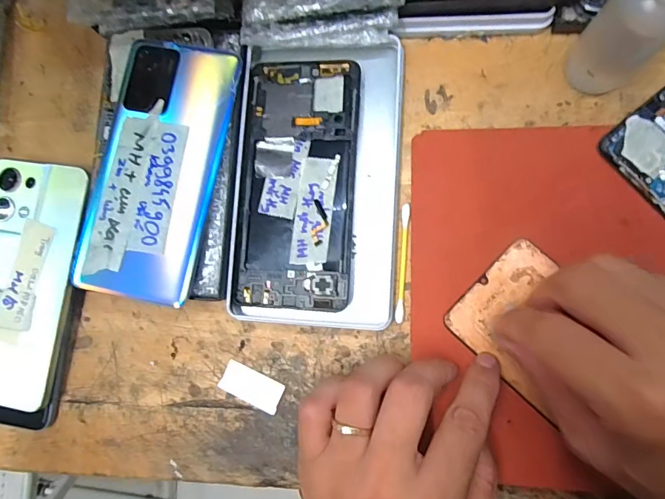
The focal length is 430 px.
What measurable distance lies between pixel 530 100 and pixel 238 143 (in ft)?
0.599

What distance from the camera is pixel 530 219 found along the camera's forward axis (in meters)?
0.254

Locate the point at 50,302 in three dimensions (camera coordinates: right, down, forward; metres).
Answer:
(-0.183, 0.034, 0.276)

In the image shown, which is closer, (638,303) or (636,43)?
(638,303)

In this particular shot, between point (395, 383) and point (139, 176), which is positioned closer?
point (395, 383)

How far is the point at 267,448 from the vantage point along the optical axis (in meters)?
0.267

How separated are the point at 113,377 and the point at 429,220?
0.228m

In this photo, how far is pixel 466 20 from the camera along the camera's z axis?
26.1cm

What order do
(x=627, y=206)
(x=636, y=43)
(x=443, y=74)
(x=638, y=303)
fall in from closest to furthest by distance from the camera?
(x=638, y=303), (x=636, y=43), (x=627, y=206), (x=443, y=74)

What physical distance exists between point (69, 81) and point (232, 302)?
0.656 feet

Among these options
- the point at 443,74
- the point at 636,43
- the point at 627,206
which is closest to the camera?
the point at 636,43

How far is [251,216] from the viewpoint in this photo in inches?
10.86

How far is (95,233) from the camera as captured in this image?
0.259m

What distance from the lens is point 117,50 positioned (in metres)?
0.273

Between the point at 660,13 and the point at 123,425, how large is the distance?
0.368 metres

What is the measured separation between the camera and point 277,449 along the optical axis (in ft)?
0.870

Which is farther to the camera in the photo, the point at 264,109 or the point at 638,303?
the point at 264,109

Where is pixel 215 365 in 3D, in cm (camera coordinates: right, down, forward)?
(-7.5, 7.4, 27.6)

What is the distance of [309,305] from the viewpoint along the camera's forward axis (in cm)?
26.1

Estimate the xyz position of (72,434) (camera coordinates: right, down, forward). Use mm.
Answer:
(-170, 121, 280)

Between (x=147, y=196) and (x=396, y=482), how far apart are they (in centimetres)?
20.5

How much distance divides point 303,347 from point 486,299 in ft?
0.372

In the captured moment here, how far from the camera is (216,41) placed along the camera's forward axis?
0.270 m
